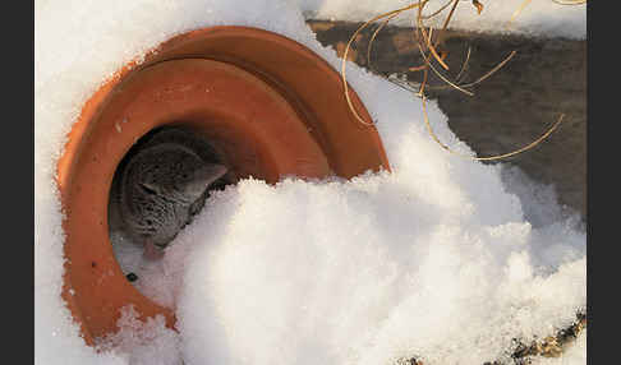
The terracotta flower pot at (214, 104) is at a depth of 83.5 centimetres.
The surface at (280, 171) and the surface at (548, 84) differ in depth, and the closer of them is the surface at (280, 171).
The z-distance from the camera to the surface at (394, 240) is 82.9 centimetres.
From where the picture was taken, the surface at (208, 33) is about 75.0 centimetres away.
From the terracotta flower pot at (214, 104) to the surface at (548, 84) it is 51.2 centimetres.
